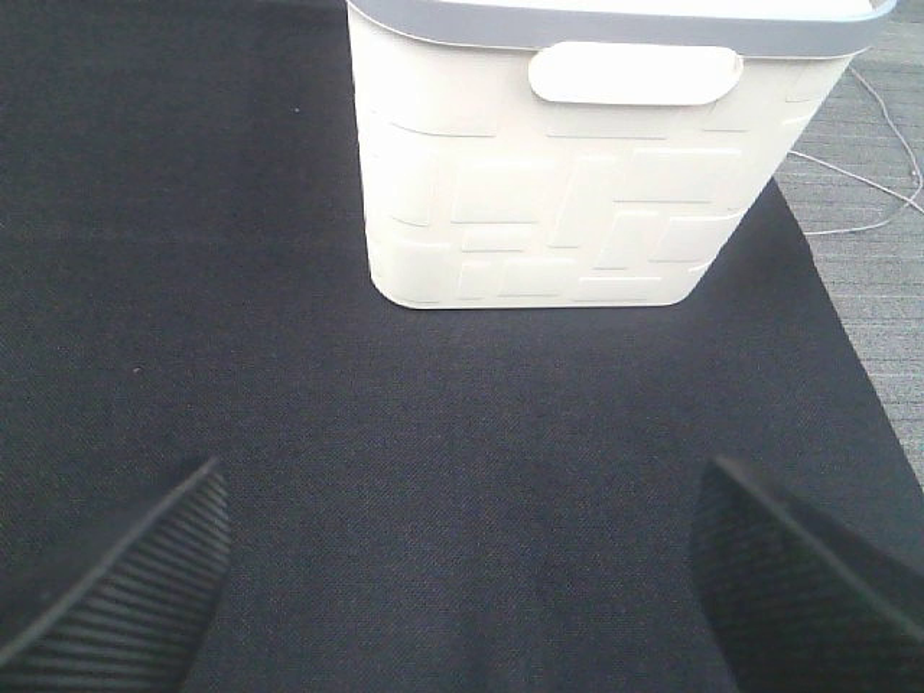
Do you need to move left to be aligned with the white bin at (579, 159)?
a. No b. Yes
a.
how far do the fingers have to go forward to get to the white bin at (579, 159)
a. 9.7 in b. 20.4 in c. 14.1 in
a.
